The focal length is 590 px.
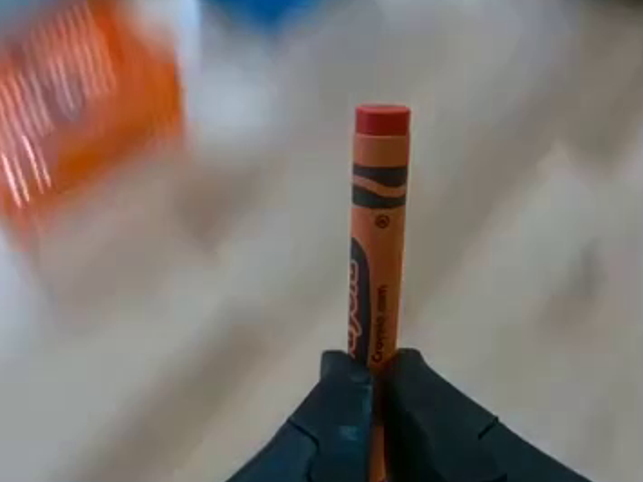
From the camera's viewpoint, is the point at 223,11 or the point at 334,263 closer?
the point at 334,263

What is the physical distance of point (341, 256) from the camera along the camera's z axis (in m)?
0.312

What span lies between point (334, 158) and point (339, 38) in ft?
0.379

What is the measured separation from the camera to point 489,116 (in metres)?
0.364

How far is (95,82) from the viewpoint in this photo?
0.409m

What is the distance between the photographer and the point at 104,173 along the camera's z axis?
364 millimetres

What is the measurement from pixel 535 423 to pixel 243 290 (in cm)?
15.4

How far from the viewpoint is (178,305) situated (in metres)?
0.302

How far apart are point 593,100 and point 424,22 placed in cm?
13.1

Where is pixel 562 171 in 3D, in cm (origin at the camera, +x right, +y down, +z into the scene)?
(13.6, -3.9, 33.4)

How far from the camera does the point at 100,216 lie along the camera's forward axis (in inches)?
13.48

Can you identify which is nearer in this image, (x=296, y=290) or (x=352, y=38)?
(x=296, y=290)

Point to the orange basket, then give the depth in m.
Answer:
(38, 107), 0.406 m

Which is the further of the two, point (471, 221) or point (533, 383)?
point (471, 221)

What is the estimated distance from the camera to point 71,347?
0.961 ft

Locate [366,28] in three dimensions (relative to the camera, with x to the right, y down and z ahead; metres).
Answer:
(0.032, -0.151, 0.427)

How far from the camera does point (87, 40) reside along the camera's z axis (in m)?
0.426

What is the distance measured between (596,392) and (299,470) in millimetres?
236
